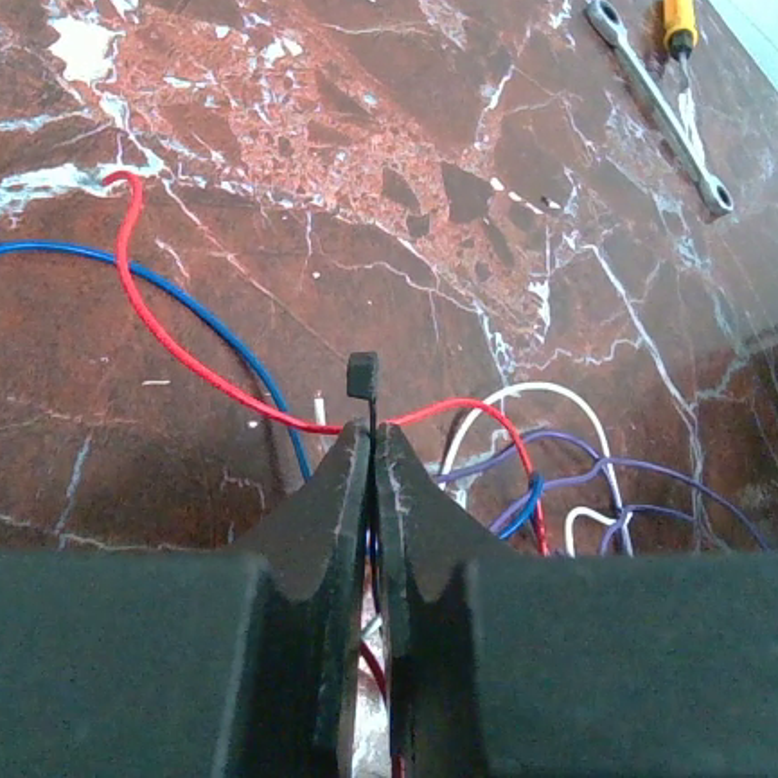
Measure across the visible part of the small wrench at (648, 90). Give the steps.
Real size: about 13.6 cm
Opposite edges: (593, 0), (725, 214)
Apparent size = sqrt((725 - 593)^2 + (214 - 0)^2) = 251 px
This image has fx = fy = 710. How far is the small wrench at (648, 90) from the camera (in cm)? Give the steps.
Distance = focal length * real size / apparent size = 710 * 13.6 / 251 = 38.5 cm
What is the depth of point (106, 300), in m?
0.149
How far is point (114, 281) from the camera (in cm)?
15.2
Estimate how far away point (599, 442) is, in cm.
23.5
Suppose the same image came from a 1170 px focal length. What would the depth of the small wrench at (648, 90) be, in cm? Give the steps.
Distance = focal length * real size / apparent size = 1170 * 13.6 / 251 = 63.4 cm
